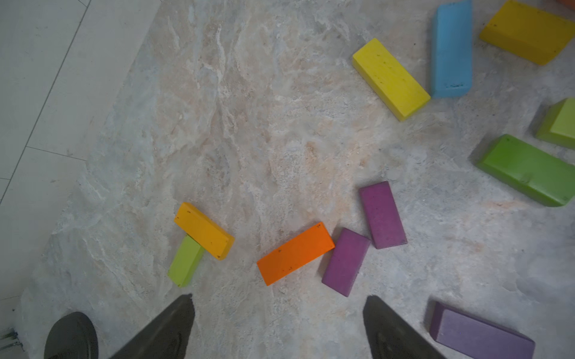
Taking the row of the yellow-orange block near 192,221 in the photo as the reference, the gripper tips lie below it.
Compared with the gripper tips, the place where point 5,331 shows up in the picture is lower.
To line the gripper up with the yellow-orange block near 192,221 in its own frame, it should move 5 inches left and 3 inches down.
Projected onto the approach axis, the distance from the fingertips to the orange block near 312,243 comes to 4 inches.
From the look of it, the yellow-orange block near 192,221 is 10 inches from the camera.
